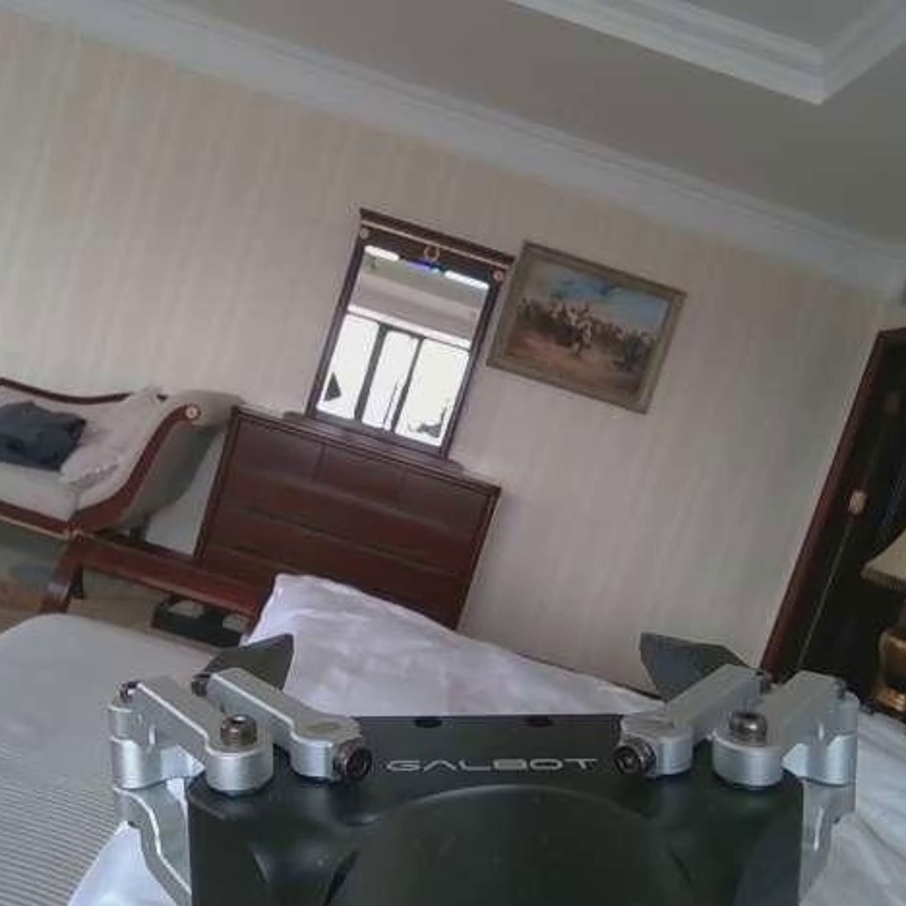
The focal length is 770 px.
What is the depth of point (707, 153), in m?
3.218
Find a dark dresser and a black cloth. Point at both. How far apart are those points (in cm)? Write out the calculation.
Dark dresser: at (314, 498), depth ≈ 316.6 cm
Black cloth: at (26, 434), depth ≈ 299.8 cm
Difference across the image ≈ 114.6 cm
Depth difference = 316.6 - 299.8 = 16.8 cm
Straight-line distance = √(difference across the image² + depth difference²) = √(114.6² + 16.8²) = 115.8 cm
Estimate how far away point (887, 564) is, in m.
2.453
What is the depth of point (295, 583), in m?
1.734
